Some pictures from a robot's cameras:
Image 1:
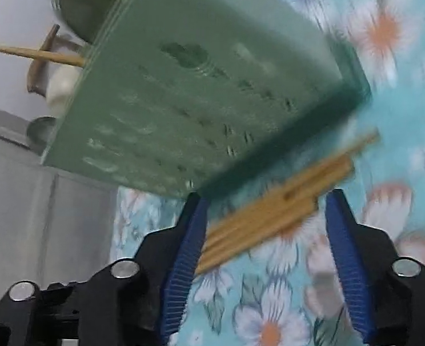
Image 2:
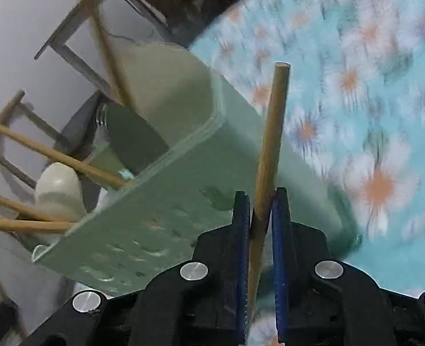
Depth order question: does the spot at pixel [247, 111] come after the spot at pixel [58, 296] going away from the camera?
No

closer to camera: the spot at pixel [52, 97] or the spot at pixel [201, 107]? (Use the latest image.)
The spot at pixel [201, 107]

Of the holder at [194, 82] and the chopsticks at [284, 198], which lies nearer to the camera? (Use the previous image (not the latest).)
The holder

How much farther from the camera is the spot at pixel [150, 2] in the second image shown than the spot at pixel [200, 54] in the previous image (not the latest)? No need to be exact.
54 in

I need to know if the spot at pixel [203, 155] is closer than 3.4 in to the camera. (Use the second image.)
No

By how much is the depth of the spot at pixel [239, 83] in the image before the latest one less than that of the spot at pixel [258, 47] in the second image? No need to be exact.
11 in

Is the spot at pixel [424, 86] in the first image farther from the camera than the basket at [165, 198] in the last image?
No

